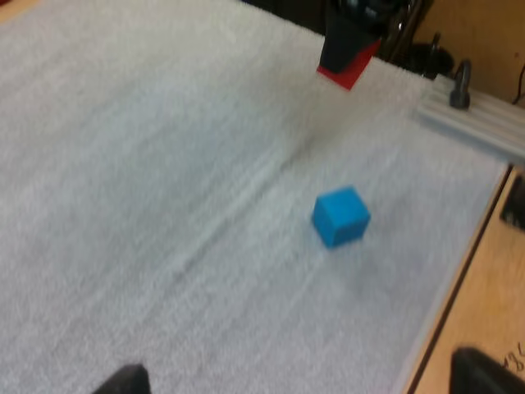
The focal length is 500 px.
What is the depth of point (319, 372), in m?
0.423
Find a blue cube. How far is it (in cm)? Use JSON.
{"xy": [341, 217], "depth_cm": 48.1}
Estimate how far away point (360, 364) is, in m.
0.430
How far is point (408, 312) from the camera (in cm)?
46.2
